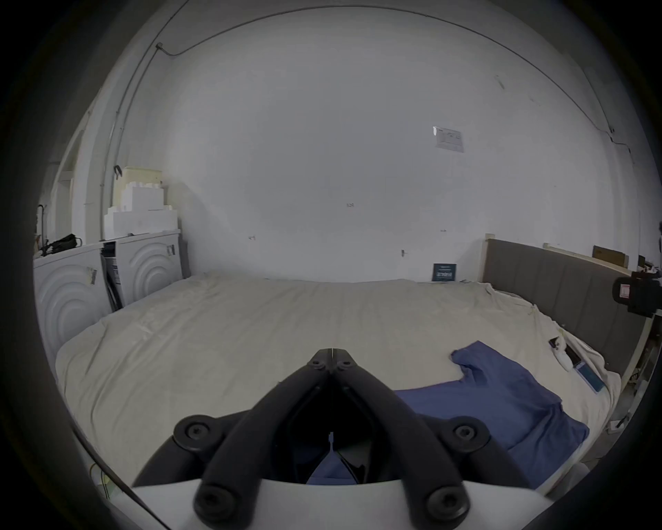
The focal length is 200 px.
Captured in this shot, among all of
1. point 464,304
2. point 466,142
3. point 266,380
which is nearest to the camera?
point 266,380

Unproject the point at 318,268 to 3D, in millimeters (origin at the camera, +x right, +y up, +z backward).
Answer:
(-84, -21, -1225)

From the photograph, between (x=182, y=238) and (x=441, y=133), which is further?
(x=182, y=238)

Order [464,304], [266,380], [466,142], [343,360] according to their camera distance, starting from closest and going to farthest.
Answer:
[343,360] → [266,380] → [464,304] → [466,142]

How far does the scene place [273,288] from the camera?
3.237ft

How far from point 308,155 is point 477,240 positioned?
124.7 centimetres

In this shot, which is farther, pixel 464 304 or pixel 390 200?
pixel 390 200

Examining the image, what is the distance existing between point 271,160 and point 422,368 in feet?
4.310

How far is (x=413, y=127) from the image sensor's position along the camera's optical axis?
0.979 meters

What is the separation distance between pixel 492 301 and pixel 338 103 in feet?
4.764

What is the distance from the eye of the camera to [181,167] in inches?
45.39

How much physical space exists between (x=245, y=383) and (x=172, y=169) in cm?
177.8

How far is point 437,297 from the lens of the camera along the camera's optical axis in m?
0.855

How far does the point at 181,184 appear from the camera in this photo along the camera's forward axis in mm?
1184

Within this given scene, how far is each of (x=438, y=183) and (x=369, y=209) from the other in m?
0.493

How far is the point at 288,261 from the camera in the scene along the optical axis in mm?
1231

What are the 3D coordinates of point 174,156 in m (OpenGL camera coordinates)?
(-1.346, 0.933, -1.137)

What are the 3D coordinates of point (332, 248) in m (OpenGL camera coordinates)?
(0.007, 0.104, -1.191)

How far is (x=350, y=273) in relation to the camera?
1.212 m

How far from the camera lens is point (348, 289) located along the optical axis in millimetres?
1021

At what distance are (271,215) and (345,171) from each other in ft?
1.768

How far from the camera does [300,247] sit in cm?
120.8

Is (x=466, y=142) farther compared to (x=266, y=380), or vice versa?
(x=466, y=142)
